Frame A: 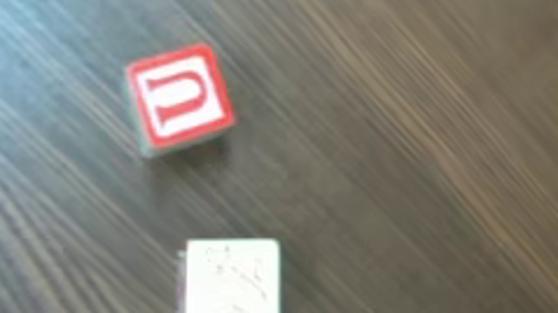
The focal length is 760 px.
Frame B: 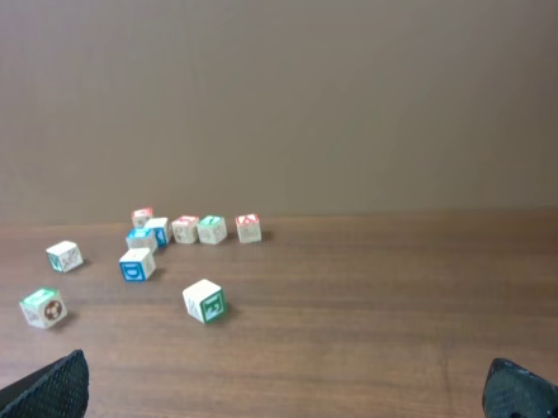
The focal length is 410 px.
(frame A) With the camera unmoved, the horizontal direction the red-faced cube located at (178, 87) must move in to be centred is right.
